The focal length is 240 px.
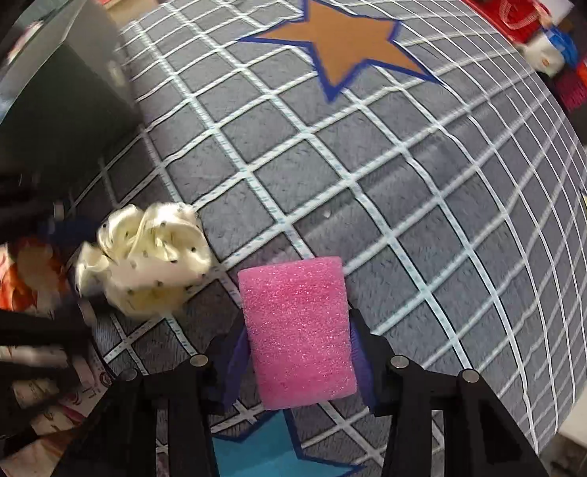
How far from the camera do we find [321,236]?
0.158 m

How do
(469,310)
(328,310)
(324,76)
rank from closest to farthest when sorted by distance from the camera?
(328,310) < (469,310) < (324,76)

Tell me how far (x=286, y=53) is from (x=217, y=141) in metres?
0.110

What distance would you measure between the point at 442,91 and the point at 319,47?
12.6 centimetres

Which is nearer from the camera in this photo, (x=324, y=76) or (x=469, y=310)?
(x=469, y=310)

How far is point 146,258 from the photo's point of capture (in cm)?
11.4

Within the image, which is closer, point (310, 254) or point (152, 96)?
point (310, 254)

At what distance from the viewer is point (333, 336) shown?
0.102 m

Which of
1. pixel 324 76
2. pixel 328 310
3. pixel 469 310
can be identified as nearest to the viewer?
pixel 328 310

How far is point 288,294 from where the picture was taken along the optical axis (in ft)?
0.343

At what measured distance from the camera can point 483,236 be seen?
0.156m

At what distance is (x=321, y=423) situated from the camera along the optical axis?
14.0cm

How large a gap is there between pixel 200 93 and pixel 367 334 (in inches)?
8.53

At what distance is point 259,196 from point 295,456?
20.0 centimetres

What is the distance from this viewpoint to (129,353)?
5.81 inches

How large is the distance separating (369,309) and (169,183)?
6.62 inches

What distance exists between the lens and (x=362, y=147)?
16.6 centimetres

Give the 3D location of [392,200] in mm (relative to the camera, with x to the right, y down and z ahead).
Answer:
(69, -27, 160)

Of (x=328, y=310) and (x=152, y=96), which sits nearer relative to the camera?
(x=328, y=310)

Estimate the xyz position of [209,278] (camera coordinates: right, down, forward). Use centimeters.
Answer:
(-5.6, 2.6, 15.5)

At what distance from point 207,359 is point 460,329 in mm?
176

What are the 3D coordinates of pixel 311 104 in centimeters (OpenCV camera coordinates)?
(1.3, -10.4, 17.1)

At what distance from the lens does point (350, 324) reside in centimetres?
10.3
